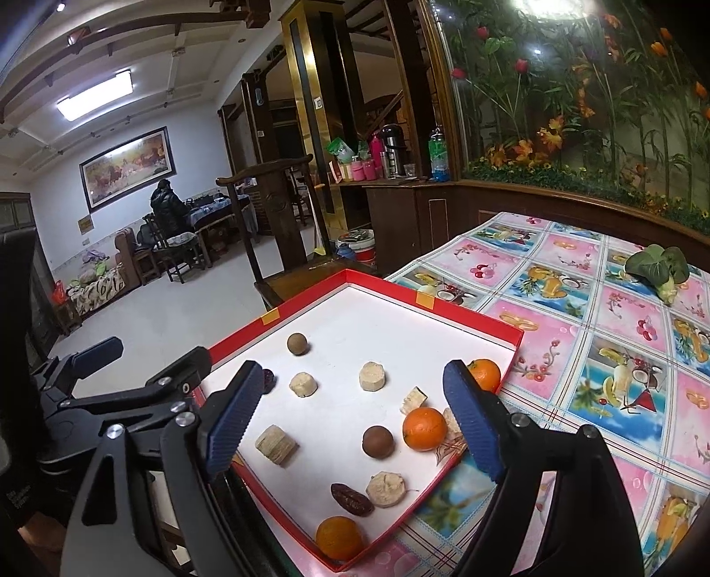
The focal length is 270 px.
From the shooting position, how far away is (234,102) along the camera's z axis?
353.9 cm

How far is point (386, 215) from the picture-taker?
5.509ft

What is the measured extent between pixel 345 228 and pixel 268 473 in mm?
2161

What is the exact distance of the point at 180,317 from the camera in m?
2.145

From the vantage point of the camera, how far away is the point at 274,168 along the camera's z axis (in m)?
1.072

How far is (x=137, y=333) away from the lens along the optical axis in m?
2.018

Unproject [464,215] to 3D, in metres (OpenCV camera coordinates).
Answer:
(0.634, -0.437, 1.411)

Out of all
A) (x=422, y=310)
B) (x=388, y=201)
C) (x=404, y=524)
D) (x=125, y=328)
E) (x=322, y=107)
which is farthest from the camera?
(x=125, y=328)

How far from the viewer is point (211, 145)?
3991 millimetres

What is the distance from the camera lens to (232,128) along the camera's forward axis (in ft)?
12.941

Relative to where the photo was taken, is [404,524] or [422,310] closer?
[404,524]

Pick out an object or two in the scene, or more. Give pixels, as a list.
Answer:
- pink fruit-print tablecloth (621, 355)

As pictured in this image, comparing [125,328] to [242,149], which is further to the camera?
[242,149]

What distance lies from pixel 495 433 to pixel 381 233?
1.804m

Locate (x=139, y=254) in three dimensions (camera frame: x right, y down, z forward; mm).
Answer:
(-3188, -582, 3153)

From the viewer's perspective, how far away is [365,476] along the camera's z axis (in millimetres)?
167

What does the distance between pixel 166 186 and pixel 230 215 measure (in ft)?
3.393

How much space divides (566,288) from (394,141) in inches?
66.68
